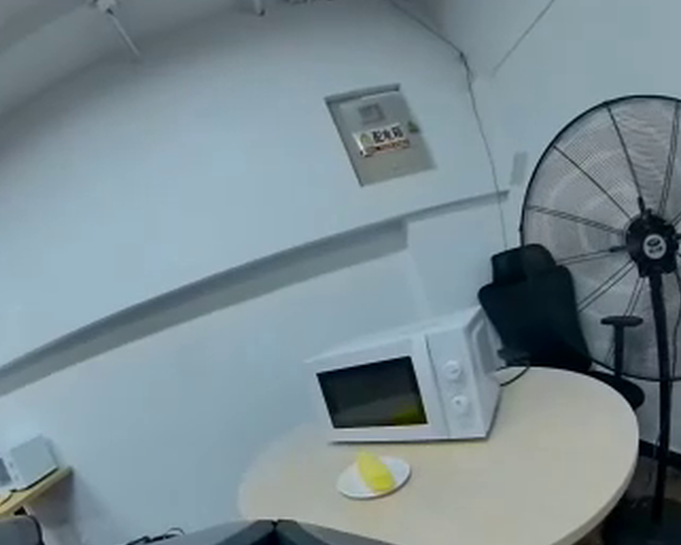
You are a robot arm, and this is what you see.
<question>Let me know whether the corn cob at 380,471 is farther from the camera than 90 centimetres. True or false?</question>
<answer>False</answer>
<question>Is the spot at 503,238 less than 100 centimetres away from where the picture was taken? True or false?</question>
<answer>False</answer>
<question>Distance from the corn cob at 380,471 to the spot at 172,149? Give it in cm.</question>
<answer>Around 180.3 centimetres</answer>
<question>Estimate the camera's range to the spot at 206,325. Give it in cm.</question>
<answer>Around 162.7 centimetres</answer>
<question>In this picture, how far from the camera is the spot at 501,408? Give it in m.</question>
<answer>Around 0.751 metres</answer>
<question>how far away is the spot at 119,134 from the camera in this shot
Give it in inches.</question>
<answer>Around 62.6 inches</answer>
